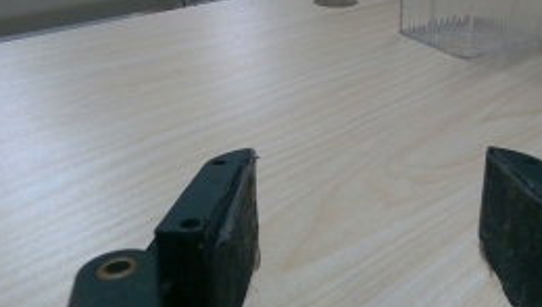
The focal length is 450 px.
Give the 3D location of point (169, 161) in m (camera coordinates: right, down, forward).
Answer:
(-0.049, 0.004, 0.234)

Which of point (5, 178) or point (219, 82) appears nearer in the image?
point (5, 178)

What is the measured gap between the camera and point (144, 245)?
185 mm

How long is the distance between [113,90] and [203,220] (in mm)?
258

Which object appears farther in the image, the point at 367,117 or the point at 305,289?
the point at 367,117

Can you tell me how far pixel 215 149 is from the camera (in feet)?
0.795

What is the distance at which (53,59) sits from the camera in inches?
14.29

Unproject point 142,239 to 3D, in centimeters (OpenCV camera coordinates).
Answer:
(-5.0, 3.4, 18.8)

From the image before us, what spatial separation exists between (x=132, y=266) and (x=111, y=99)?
24.7 cm

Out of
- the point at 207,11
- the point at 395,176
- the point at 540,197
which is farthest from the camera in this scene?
the point at 207,11

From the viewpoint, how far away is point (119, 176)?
22.6 cm

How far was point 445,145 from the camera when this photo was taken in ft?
0.771

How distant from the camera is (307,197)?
0.205 meters

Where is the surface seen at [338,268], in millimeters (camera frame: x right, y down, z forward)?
(26, 43, 169)

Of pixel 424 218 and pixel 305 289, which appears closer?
pixel 305 289

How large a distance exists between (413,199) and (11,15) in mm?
1517

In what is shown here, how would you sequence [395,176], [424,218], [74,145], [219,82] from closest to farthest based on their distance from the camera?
[424,218]
[395,176]
[74,145]
[219,82]

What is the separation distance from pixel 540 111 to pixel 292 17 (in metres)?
0.253

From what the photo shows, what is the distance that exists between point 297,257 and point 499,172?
10.3 centimetres

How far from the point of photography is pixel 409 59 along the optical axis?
33.6 cm

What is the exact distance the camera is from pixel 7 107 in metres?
0.294

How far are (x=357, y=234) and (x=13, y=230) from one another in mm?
140

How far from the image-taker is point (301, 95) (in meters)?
0.293
